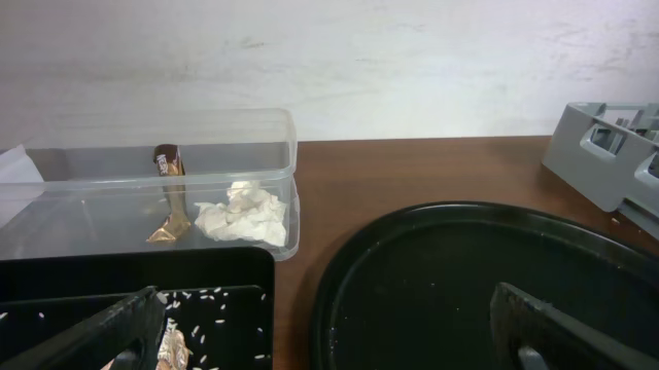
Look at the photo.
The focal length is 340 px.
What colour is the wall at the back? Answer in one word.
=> White
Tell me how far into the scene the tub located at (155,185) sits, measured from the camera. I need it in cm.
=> Looks like 28.1 cm.
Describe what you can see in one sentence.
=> A clear plastic container holding a wrapper and a crumpled white item sits on a brown table behind a black rectangular tray, with a round black tray beside it and a grey plastic object at the right.
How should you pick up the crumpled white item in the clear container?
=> Pinch it gently from above.
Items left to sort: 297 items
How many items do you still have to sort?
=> There are 297 items left to sort.
